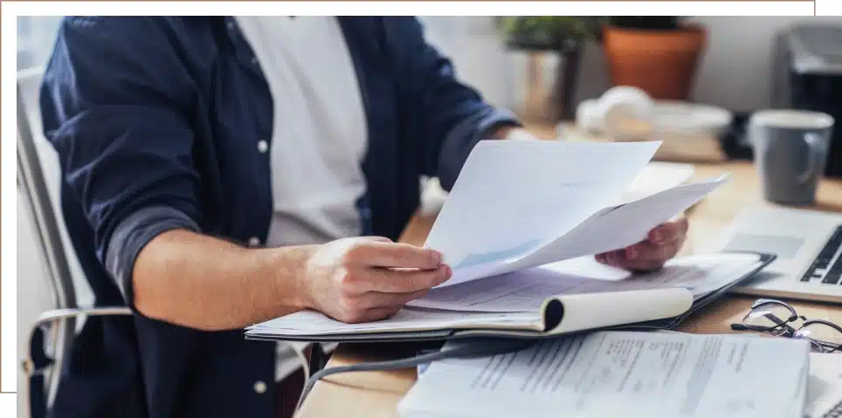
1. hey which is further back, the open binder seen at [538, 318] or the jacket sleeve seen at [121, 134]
jacket sleeve
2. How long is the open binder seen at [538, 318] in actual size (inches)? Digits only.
17.7
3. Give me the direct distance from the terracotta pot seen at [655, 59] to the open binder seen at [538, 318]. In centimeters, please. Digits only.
117.1
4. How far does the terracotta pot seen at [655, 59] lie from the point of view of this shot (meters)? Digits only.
2.147
